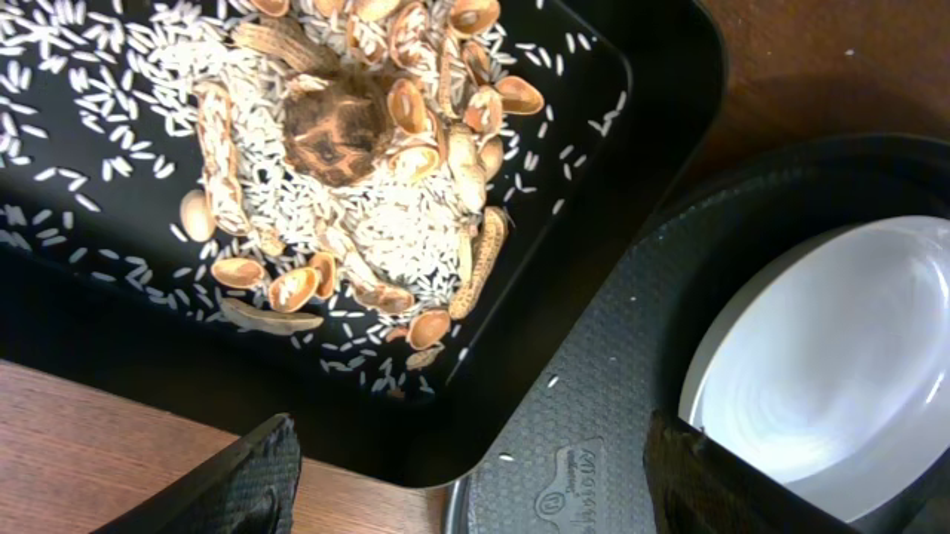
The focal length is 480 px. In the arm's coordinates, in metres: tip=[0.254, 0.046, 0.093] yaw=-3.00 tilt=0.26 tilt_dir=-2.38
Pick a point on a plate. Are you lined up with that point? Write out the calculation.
Plate: at (817, 392)
Going straight down, the gripper lands at: (419, 279)
Gap right in the image ≈ 0.220 m
Gap up in the image ≈ -0.083 m
Image right, in the arm's axes = (cos(yaw), sin(yaw)) = (cos(-3.00), sin(-3.00)) = (-0.990, -0.141)
Image up, in the arm's axes = (-sin(yaw), cos(yaw)) = (0.141, -0.990)
Move = gap right × image right + gap up × image up = 0.220 × (-0.990, -0.141) + (-0.083) × (0.141, -0.990) = (-0.230, 0.051) m
Target = tip + move = (0.254, 0.046) + (-0.230, 0.051) = (0.024, 0.097) m
Distance to move = √((-0.230)² + 0.051²) = 0.236 m
Lined up (within 0.02 m)? 0.236 ≥ 0.02, so no
